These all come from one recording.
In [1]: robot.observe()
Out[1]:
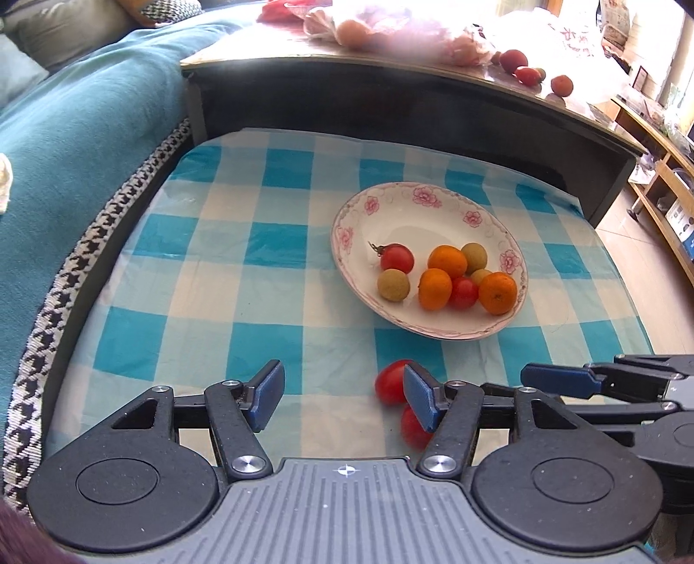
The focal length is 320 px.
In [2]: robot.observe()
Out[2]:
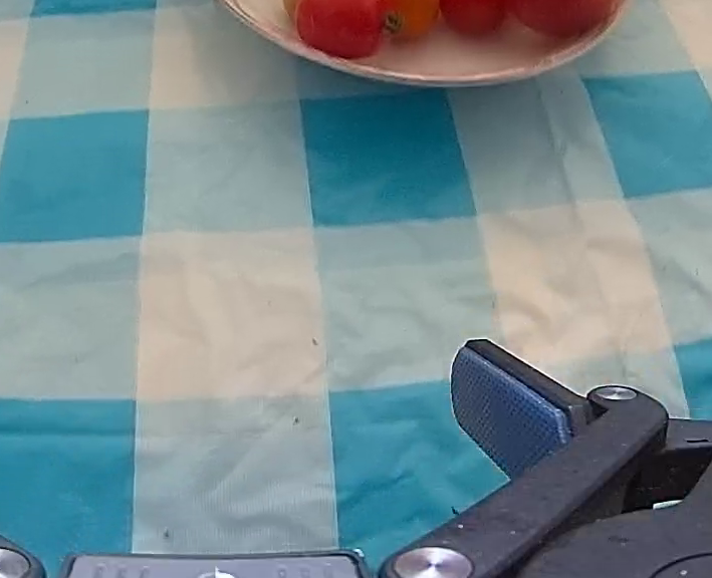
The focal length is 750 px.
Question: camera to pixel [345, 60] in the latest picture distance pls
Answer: approximately 24.6 cm

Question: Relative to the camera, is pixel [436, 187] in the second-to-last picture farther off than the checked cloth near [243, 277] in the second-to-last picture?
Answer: yep

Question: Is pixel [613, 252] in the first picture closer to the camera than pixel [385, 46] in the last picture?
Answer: nope

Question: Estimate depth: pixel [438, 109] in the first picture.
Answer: approximately 31.9 cm

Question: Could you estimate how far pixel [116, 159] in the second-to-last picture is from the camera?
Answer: approximately 23.1 cm

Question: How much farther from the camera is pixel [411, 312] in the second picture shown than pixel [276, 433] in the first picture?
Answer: 3.2 cm

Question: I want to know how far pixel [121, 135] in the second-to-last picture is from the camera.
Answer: approximately 23.2 cm

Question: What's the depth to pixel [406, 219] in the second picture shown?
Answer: approximately 24.7 cm

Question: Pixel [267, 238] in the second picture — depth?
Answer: approximately 24.1 cm

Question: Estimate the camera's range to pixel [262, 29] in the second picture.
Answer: approximately 24.0 cm

